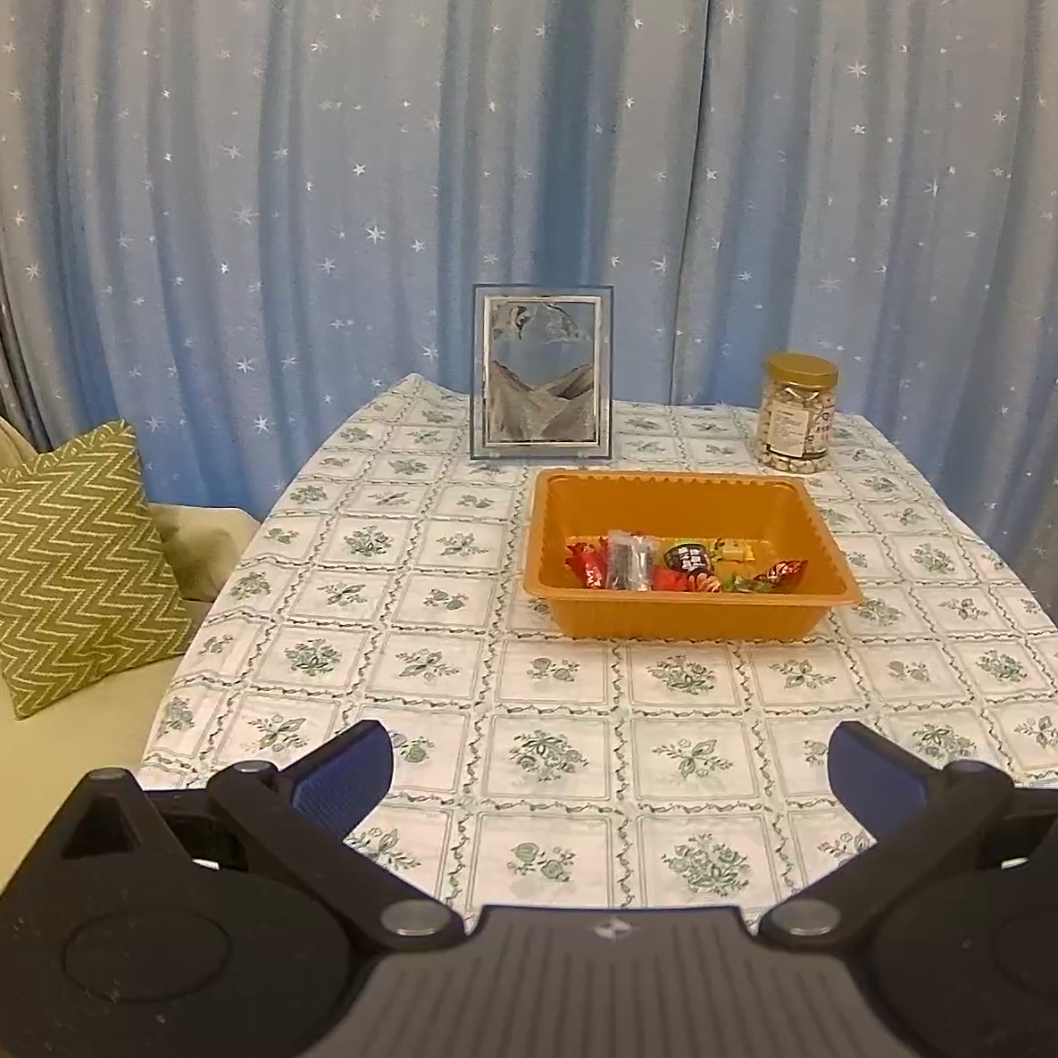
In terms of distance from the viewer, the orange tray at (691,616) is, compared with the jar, closer.
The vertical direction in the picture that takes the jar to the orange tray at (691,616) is down.
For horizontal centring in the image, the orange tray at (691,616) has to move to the left.
